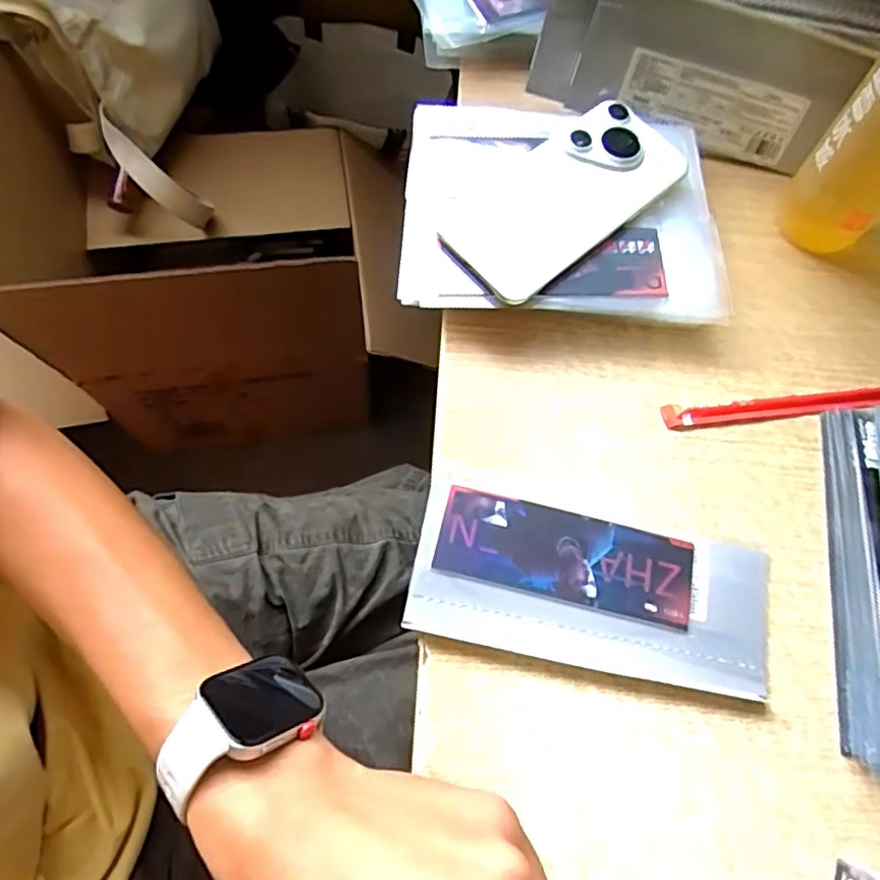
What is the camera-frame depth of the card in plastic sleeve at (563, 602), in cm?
32.4
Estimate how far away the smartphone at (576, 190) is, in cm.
36.7
